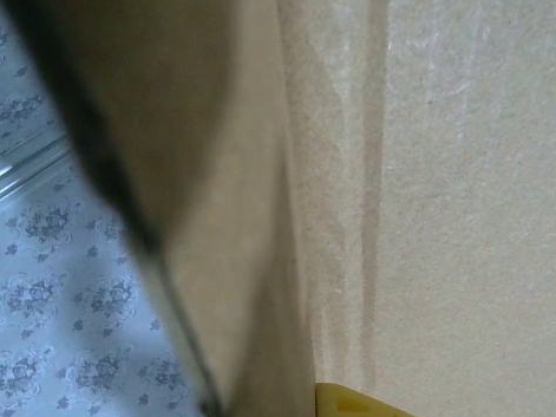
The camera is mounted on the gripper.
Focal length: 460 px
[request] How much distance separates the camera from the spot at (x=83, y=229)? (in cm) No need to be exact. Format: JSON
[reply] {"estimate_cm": 57}
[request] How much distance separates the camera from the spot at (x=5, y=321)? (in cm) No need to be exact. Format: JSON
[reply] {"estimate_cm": 53}
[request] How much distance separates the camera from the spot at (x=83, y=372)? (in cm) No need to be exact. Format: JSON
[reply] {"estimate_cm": 53}
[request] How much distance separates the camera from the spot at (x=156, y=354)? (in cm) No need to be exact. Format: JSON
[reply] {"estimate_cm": 55}
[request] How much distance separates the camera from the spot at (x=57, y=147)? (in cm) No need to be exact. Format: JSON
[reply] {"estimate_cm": 56}
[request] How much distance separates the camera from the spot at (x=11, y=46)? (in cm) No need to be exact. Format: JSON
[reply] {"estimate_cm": 40}
